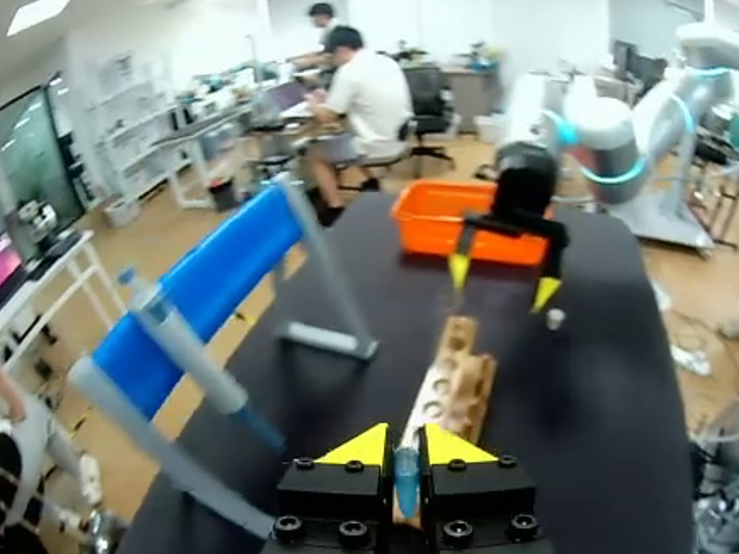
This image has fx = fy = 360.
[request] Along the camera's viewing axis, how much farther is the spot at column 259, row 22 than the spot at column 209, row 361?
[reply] about 4.68 metres
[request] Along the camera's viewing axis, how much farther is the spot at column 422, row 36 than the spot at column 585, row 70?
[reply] about 0.61 metres
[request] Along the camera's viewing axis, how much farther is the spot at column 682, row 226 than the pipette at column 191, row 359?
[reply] about 1.50 metres
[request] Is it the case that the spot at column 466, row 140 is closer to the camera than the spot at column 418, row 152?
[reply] nope
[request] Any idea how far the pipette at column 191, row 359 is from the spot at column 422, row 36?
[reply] about 5.42 metres
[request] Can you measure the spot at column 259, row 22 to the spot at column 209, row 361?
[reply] about 6.76 metres
